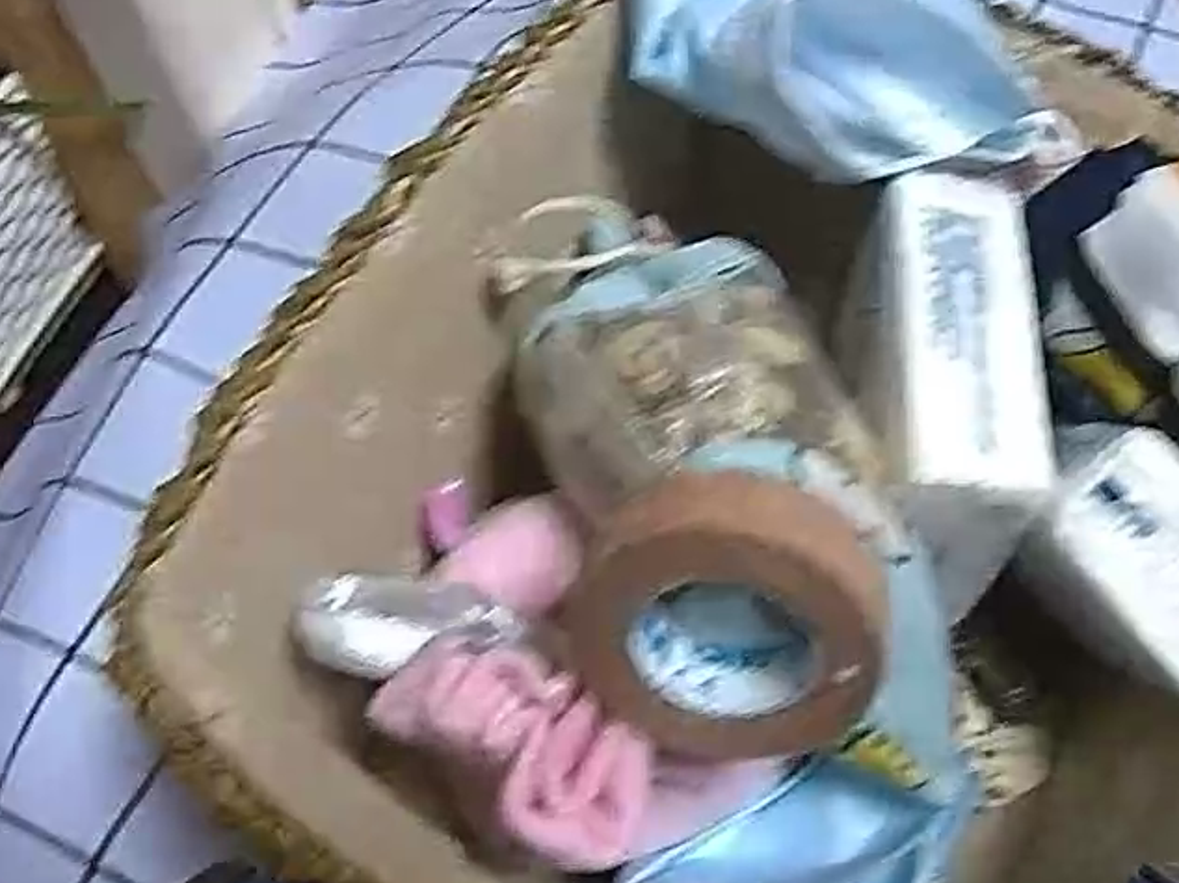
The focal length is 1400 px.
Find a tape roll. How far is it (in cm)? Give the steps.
Location: (724, 616)
Opposite edges: (588, 552), (879, 684)
Span in the image = sqrt((879 - 588)^2 + (684 - 552)^2) = 320 px
True span: about 4.1 cm
Distance from the camera = focal length * true span / span in the image = 1400 * 4.1 / 320 = 17.9 cm
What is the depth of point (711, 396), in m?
0.218
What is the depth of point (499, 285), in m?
0.259
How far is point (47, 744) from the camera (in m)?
0.280
